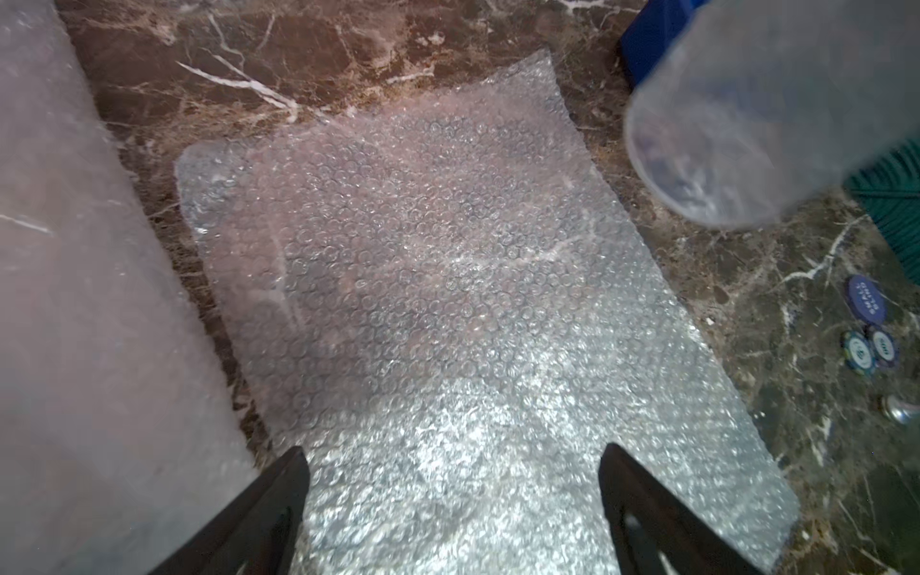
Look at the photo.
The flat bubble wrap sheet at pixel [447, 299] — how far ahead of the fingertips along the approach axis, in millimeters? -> 131 millimeters.
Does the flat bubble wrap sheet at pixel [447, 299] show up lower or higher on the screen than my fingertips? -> Higher.
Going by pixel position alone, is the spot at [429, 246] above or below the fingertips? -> Above.
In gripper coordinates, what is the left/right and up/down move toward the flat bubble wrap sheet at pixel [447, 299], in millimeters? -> Left by 3 millimeters, then down by 24 millimeters.
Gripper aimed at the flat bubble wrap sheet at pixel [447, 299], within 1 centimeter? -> nope
